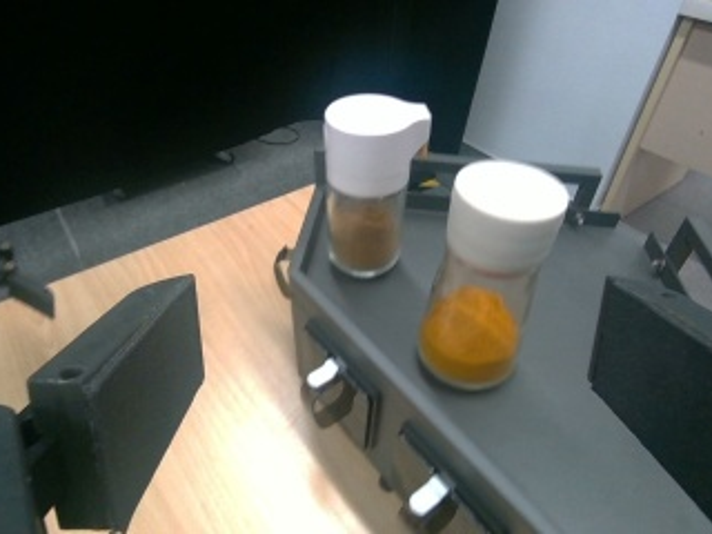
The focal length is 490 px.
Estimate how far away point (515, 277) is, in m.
0.248
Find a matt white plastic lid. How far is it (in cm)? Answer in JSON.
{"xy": [508, 194], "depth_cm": 23.6}
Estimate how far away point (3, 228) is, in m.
1.669
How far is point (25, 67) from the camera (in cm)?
137.3
